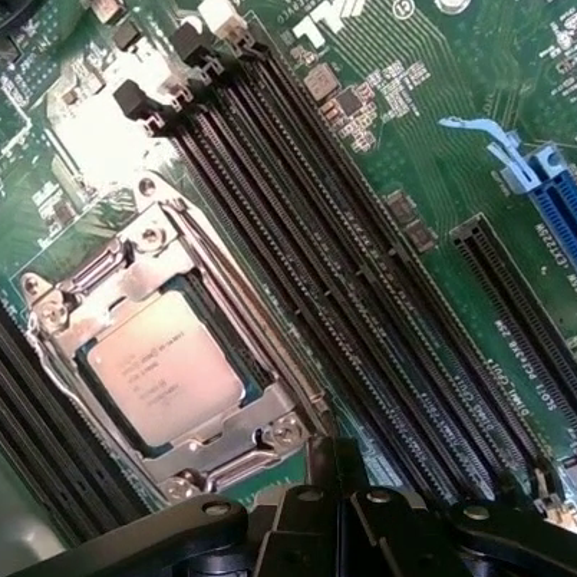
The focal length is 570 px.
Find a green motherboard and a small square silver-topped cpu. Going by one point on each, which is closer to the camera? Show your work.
Green motherboard: at (526, 40), depth ≈ 12.7 cm
Small square silver-topped cpu: at (162, 368), depth ≈ 17.1 cm
Compare the depths: 12.7 < 17.1
Closer to the camera: green motherboard
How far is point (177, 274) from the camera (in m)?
0.162
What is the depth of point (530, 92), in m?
0.130
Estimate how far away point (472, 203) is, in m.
0.140
